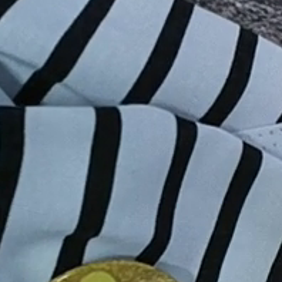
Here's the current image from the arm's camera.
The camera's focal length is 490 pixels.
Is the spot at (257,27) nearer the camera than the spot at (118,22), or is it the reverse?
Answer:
spot at (118,22)
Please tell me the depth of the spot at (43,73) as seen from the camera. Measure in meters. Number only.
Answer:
0.105
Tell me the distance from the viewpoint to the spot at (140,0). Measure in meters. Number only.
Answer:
0.114
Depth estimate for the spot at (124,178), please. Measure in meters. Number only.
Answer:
0.100
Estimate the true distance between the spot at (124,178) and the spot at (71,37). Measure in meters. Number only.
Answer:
0.034
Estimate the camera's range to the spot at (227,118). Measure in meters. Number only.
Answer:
0.115
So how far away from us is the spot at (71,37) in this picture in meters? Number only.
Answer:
0.106
